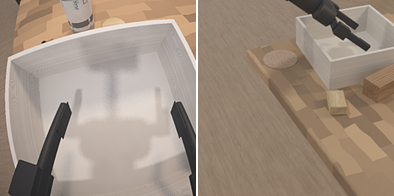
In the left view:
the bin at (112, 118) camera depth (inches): 7.1
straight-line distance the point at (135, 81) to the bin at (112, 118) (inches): 2.5
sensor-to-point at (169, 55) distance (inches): 5.9
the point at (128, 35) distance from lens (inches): 5.4
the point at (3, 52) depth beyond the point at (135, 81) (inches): 46.3
